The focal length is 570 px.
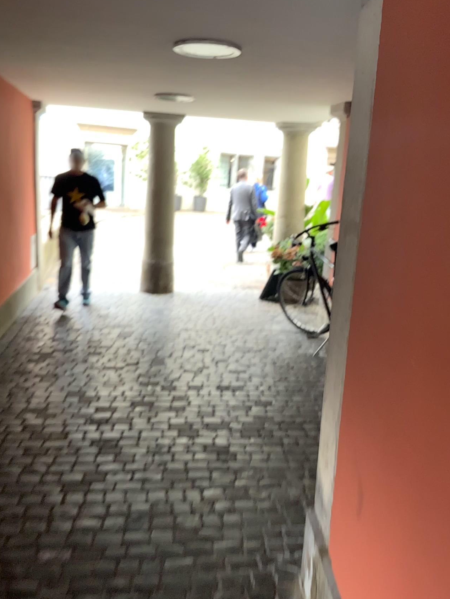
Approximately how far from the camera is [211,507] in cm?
245

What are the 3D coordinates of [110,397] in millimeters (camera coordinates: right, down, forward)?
(-726, 625, 3594)

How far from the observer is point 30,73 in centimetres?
439

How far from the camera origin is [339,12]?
2.24 meters

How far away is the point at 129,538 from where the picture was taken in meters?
2.17

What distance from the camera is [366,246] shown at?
4.66ft

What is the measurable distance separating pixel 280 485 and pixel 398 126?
1.88 meters

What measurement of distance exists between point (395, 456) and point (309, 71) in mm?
2915

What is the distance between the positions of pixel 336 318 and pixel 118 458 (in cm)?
154

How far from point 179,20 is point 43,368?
2519mm

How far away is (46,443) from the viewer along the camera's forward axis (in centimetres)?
292

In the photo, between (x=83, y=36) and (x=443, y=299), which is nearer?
(x=443, y=299)

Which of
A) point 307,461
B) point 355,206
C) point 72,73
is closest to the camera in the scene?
point 355,206

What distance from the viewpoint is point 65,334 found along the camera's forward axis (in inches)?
191

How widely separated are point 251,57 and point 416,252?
2538mm

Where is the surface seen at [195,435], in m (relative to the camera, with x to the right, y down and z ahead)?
(-0.16, 0.75, 3.15)

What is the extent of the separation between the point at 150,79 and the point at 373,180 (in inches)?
130

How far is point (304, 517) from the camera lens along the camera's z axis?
6.78 ft

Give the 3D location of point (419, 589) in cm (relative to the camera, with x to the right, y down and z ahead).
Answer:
(34, 51, 100)

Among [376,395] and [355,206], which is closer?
[376,395]

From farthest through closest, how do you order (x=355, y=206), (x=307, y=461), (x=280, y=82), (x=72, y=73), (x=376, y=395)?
(x=72, y=73)
(x=280, y=82)
(x=307, y=461)
(x=355, y=206)
(x=376, y=395)

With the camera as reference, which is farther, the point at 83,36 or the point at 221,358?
the point at 221,358

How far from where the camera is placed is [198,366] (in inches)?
170
